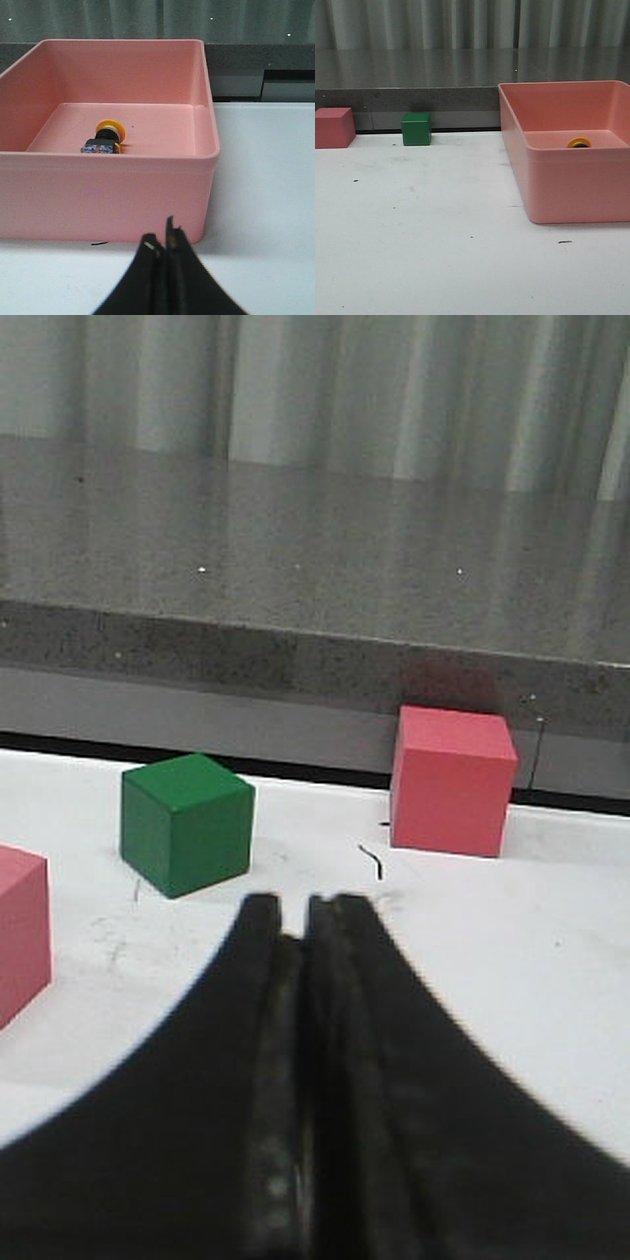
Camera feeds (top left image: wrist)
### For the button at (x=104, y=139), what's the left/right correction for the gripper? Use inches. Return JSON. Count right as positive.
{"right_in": -2.7}

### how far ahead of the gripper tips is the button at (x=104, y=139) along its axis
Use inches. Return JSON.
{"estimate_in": 11.8}

